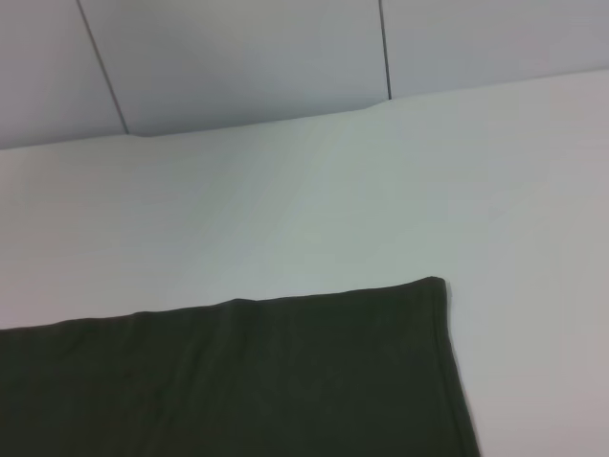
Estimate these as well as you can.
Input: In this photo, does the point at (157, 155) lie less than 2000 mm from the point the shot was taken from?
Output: yes
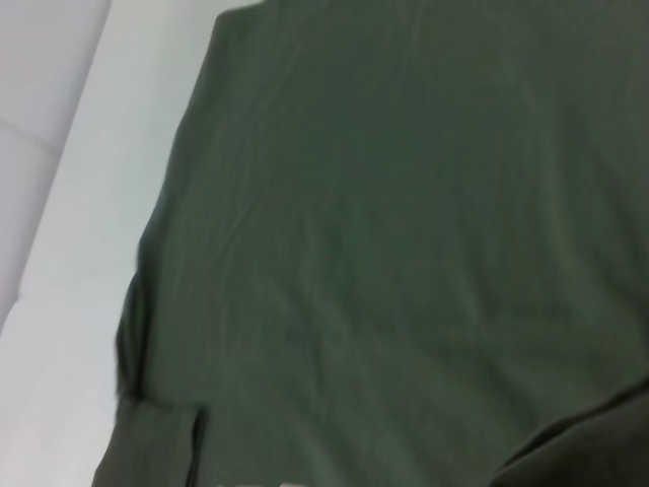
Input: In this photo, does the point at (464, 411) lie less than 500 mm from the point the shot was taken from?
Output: yes
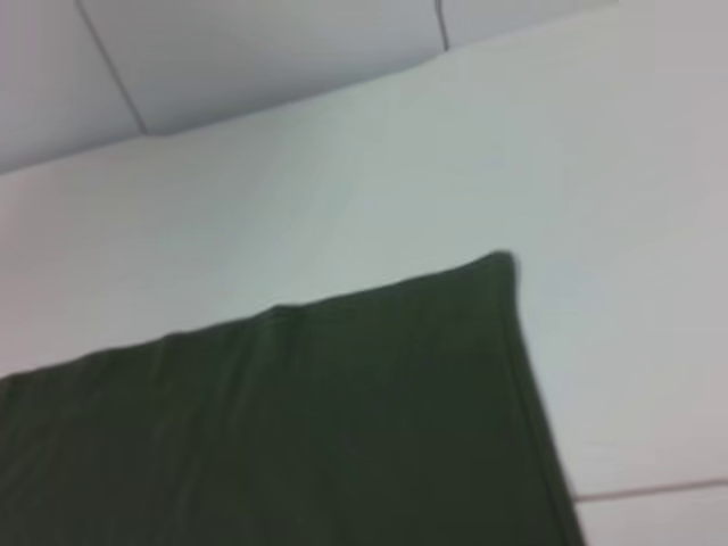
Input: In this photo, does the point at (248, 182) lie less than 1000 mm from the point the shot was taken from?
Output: yes
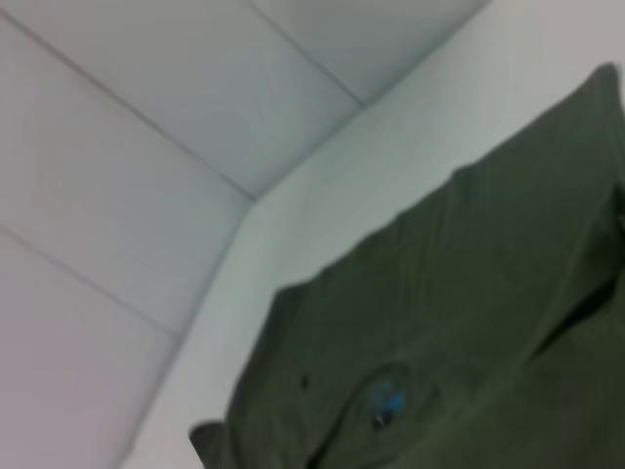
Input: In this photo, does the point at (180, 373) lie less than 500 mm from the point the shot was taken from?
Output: no
